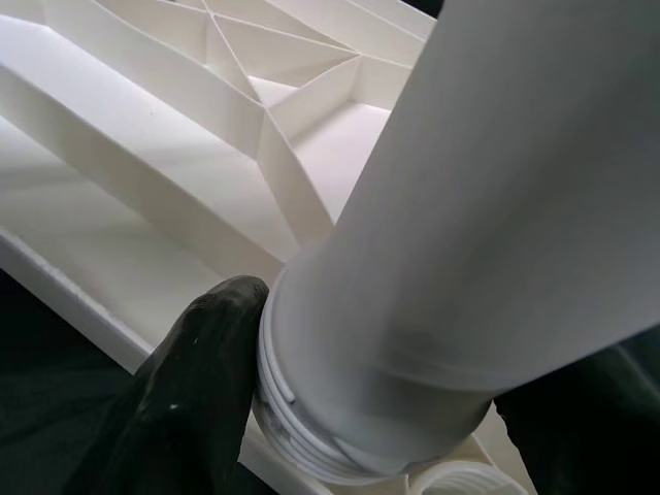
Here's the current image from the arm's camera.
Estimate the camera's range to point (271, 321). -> Approximately 7.1 centimeters
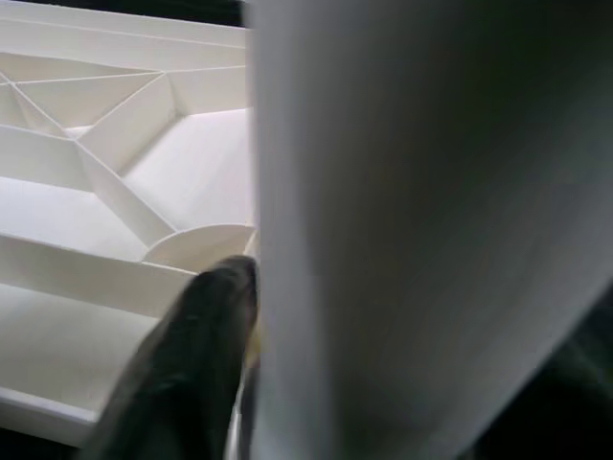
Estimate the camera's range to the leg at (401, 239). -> Approximately 5.8 centimeters
